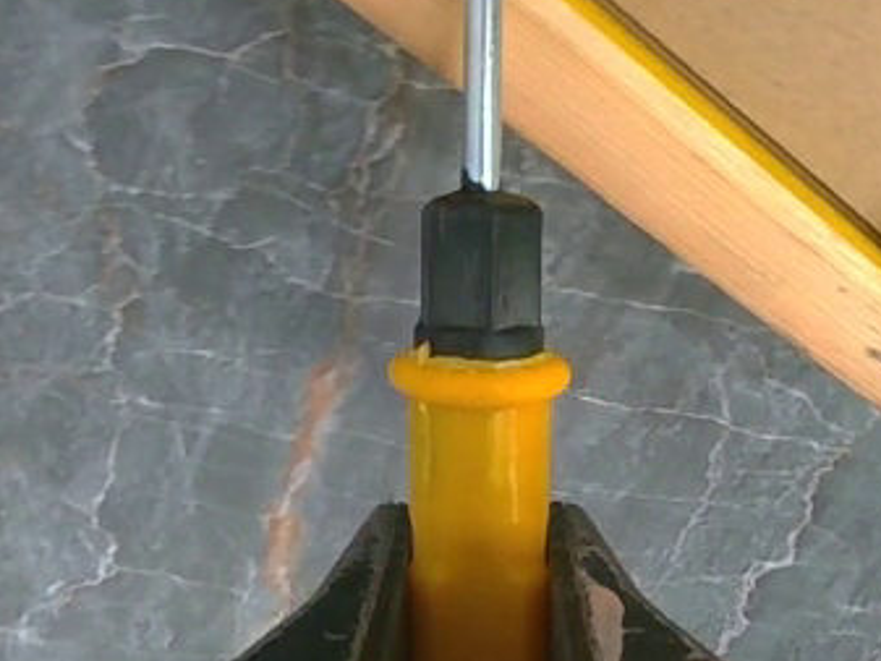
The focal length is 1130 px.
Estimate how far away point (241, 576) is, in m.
0.201
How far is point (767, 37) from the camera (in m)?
0.132
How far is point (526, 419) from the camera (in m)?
0.117
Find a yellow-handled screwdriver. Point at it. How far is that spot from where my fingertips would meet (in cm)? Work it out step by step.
Where the fingertips would meet: pixel (481, 524), depth ≈ 14.9 cm
Yellow-handled screwdriver: pixel (482, 377), depth ≈ 11.4 cm
Forward = object depth - fingertip depth = 11.4 - 14.9 = -3.5 cm
Right of the fingertips ≈ 0.1 cm
Down from the fingertips ≈ -1.9 cm
Straight-line distance = sqrt(forward^2 + right^2 + down^2) = sqrt((-3.5)^2 + 0.1^2 + (-1.9)^2) = 4.0 cm
